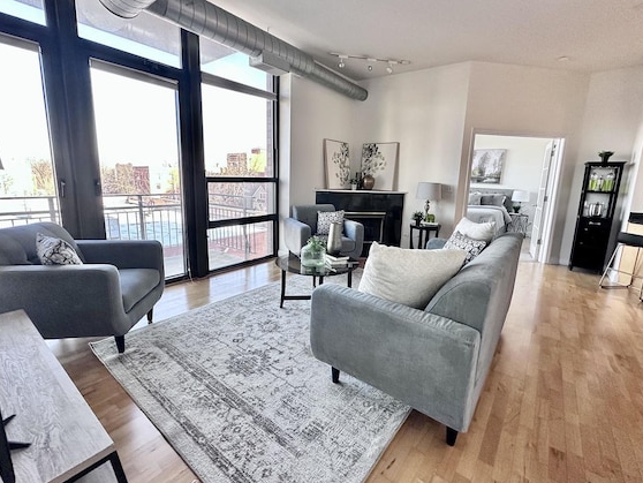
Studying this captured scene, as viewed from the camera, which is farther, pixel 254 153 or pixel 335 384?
pixel 254 153

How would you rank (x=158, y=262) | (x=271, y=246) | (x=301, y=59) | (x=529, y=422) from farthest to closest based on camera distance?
(x=271, y=246)
(x=301, y=59)
(x=158, y=262)
(x=529, y=422)

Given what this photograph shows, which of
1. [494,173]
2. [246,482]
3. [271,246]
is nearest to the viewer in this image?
[246,482]

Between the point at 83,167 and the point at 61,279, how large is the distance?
133cm

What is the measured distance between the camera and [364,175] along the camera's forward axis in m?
5.40

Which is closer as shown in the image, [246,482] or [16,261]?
[246,482]

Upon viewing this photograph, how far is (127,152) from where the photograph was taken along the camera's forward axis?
3.07 meters

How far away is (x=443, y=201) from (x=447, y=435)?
3.75 m

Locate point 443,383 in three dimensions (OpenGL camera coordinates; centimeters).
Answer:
(55, -63, -142)

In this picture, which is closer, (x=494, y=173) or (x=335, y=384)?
(x=335, y=384)

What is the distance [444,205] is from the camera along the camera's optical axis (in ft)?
15.5

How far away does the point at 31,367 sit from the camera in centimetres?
132

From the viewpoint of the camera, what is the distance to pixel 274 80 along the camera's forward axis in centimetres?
426

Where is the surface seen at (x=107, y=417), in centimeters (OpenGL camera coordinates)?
(-111, -91, -167)

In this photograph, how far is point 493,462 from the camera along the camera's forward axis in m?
1.46

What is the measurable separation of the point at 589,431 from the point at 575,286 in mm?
2868

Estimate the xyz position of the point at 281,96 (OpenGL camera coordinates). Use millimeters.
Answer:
(-554, 2051, -4322)

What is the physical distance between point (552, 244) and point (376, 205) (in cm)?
277

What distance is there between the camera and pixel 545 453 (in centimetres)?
152

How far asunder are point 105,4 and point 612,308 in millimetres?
5317

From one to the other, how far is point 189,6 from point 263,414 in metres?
3.03

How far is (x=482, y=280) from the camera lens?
139 centimetres

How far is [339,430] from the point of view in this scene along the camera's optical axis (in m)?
1.60
